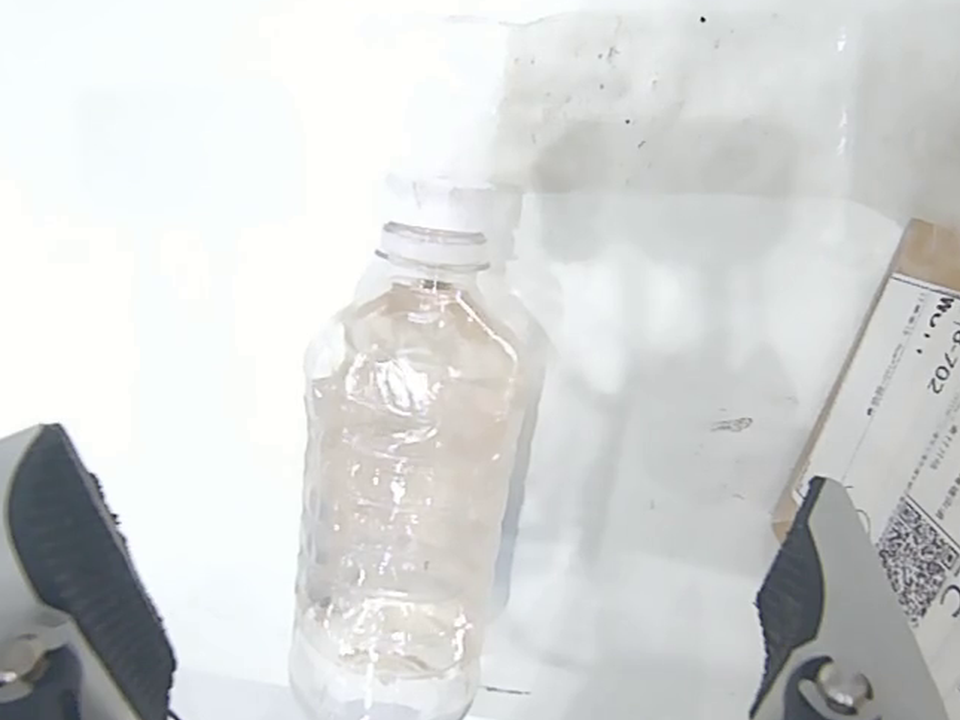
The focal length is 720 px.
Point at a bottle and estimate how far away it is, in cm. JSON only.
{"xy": [417, 394], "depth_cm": 19.6}
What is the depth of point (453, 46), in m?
0.201
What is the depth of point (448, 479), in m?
0.207
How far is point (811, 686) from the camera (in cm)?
7.9
